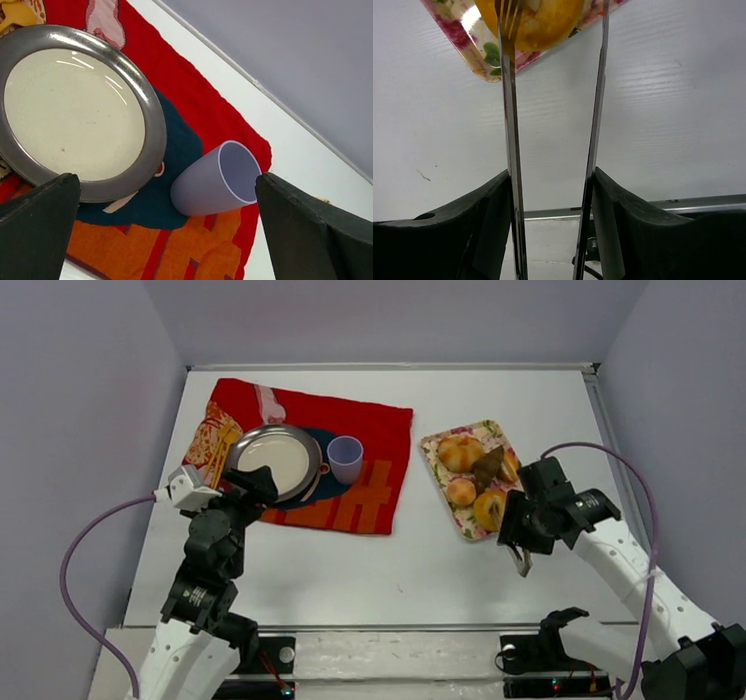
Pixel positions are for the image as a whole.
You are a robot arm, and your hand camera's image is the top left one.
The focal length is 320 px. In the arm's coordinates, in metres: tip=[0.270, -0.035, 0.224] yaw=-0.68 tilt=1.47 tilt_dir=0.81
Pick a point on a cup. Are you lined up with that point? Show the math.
Cup: pixel (215, 181)
Where the gripper would land, going straight down: (33, 260)
Gap right in the picture ≈ 0.151 m
Gap up in the picture ≈ 0.089 m
Picture right, in the arm's axes = (cos(yaw), sin(yaw)) = (cos(-0.68), sin(-0.68)) = (0.778, -0.629)
Picture up, in the arm's axes = (-sin(yaw), cos(yaw)) = (0.629, 0.778)
Move = gap right × picture right + gap up × picture up = 0.151 × (0.778, -0.629) + 0.089 × (0.629, 0.778) = (0.173, -0.026) m
New position = tip + move = (0.270, -0.035) + (0.173, -0.026) = (0.443, -0.061) m
Distance to move = √(0.173² + (-0.026)²) = 0.175 m
Lined up (within 0.02 m)? 0.175 ≥ 0.02, so no
